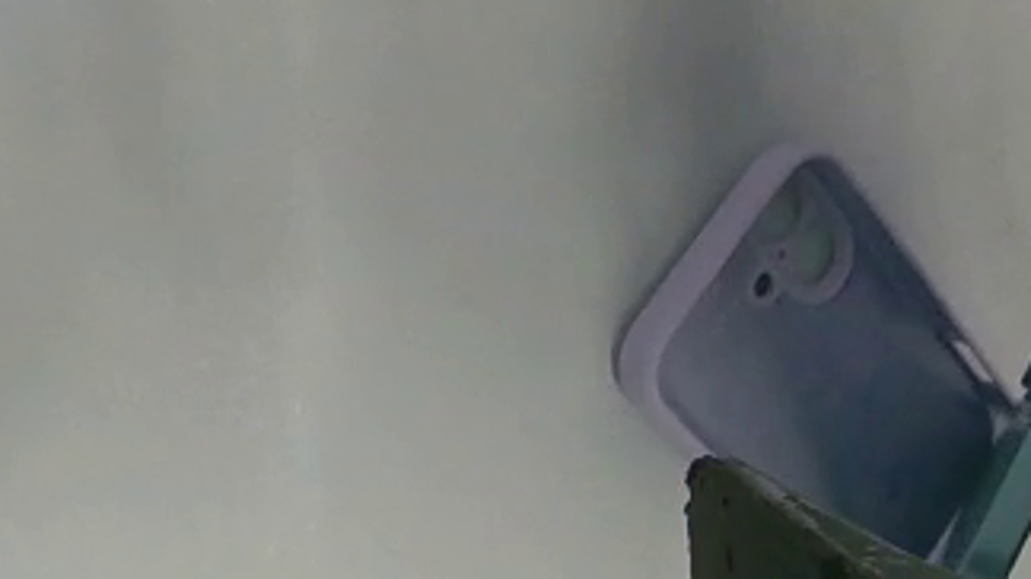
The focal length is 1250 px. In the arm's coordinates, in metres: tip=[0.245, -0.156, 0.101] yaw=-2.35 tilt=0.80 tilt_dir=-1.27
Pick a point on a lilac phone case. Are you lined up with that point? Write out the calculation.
Lilac phone case: at (800, 351)
Where the gripper would land if it went straight down: (105, 355)
Gap right in the picture ≈ 0.171 m
Gap up in the picture ≈ -0.015 m
Picture right, in the arm's axes = (cos(yaw), sin(yaw)) = (cos(-2.35), sin(-2.35)) = (-0.703, -0.711)
Picture up, in the arm's axes = (-sin(yaw), cos(yaw)) = (0.711, -0.703)
Move = gap right × picture right + gap up × picture up = 0.171 × (-0.703, -0.711) + (-0.015) × (0.711, -0.703) = (-0.131, -0.111) m
Goal = tip + move = (0.245, -0.156) + (-0.131, -0.111) = (0.114, -0.267) m
Distance to move = √((-0.131)² + (-0.111)²) = 0.172 m
Lined up (within 0.02 m)? 0.172 ≥ 0.02, so no
